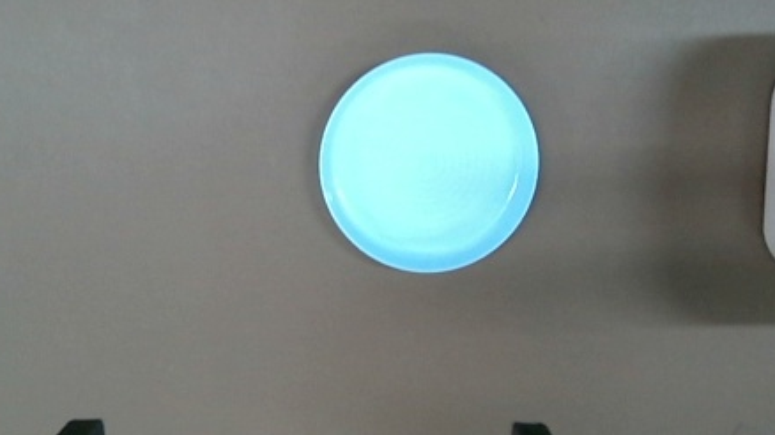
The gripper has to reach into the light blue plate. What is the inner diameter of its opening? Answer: ~174mm.
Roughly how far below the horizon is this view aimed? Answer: ~81 degrees.
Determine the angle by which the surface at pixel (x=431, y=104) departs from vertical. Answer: ~87 degrees.
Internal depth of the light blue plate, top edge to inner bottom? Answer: ~13mm.
